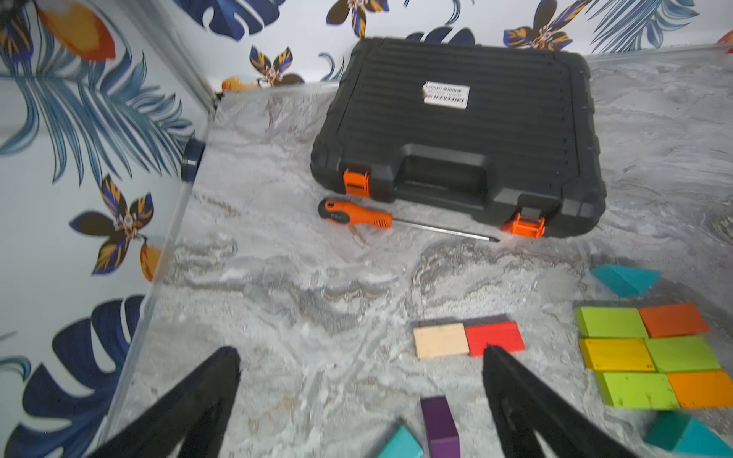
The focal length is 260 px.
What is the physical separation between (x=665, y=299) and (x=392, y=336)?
0.33 meters

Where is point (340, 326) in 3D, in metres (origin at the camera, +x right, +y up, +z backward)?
(-0.027, -0.133, -0.330)

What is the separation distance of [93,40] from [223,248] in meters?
0.32

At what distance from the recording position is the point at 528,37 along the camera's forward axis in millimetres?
491

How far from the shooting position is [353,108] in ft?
1.26

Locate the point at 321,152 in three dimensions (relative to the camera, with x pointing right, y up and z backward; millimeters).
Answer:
(-55, 83, -358)

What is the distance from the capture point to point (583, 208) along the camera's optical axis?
28.2cm

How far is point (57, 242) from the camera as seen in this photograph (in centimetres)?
30.6

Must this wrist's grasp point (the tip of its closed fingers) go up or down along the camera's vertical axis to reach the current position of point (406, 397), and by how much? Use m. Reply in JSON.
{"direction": "down", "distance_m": 0.142}

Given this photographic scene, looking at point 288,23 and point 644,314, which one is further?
point 288,23

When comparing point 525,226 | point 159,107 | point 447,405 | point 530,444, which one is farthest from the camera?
point 159,107

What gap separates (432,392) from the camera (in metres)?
0.29

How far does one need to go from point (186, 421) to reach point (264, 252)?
0.33 meters

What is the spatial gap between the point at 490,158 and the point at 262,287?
34.4 centimetres

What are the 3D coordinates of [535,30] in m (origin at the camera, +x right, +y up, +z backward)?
(0.328, 0.327, -0.481)

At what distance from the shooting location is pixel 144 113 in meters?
0.43

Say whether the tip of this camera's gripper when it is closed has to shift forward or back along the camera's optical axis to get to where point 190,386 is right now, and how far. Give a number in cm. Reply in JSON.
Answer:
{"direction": "back", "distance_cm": 2.1}

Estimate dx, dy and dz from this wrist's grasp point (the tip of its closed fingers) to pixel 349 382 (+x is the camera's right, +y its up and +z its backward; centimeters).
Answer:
(-1.4, -13.3, -20.8)

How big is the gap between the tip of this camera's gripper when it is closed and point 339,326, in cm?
25.1

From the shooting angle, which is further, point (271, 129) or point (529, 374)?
point (271, 129)

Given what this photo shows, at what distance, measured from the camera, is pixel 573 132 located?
32.3cm

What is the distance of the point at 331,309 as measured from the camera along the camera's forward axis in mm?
340

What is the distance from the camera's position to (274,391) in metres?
0.31

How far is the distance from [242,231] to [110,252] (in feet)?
0.58

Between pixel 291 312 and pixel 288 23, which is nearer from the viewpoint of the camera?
pixel 291 312

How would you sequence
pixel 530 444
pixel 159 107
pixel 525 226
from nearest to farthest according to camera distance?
pixel 530 444 → pixel 525 226 → pixel 159 107

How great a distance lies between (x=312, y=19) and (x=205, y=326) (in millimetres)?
506
